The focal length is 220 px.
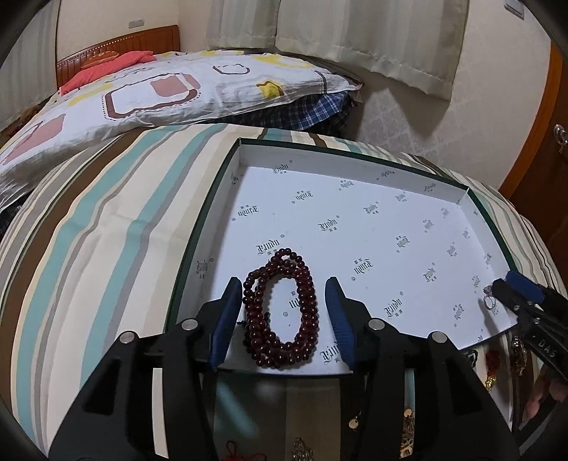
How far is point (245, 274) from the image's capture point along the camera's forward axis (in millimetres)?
152

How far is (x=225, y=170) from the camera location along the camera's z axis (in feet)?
0.615

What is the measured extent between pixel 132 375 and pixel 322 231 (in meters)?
0.171

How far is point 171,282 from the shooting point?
139 mm

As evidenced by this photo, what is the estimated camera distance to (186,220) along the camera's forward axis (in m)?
0.178

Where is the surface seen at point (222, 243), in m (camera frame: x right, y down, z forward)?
(-0.048, 0.012, 0.167)

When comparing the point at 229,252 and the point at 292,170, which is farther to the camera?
the point at 292,170

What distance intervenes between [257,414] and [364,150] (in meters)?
0.338

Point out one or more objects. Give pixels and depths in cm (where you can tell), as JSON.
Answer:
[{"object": "wooden door", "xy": [547, 177]}, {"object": "shallow white printed box", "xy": [355, 220], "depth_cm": 20.3}, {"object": "patterned pillow", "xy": [142, 96], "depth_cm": 38.0}, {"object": "dark red bead bracelet", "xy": [282, 309]}]

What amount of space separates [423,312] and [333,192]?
15.1 cm

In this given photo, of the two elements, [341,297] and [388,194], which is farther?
[388,194]

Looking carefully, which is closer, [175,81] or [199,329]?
[199,329]

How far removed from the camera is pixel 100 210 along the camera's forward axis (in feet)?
0.553

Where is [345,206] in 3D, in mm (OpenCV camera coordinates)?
(62, -22, 214)

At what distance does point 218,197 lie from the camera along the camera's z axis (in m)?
0.174

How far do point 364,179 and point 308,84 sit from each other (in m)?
0.561

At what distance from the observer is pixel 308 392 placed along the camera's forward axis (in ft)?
0.336

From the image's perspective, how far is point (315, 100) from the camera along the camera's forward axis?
0.673m
